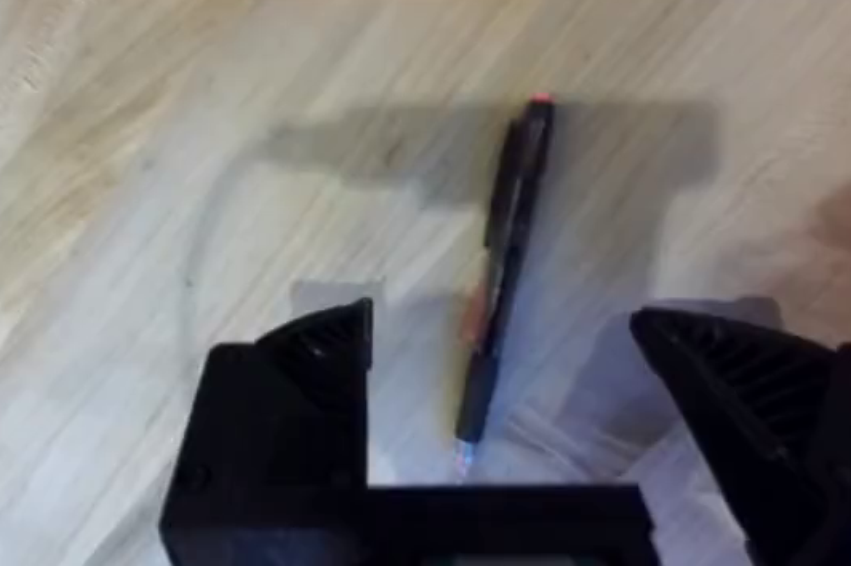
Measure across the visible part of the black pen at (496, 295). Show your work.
Physical size ≈ 14.5 cm
Edges: (462, 473), (535, 97)
Size in the image = √((535 − 462)² + (473 − 97)²) = 383 px
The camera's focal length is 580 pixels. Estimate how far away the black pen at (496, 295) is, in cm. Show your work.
Distance = focal length × physical size / size in the image = 580 × 14.5 / 383 = 22.0 cm
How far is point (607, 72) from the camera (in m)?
0.209
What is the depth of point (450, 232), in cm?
22.3
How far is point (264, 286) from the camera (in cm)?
23.8
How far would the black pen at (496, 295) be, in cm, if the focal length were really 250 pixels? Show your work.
Distance = focal length × physical size / size in the image = 250 × 14.5 / 383 = 9.5 cm
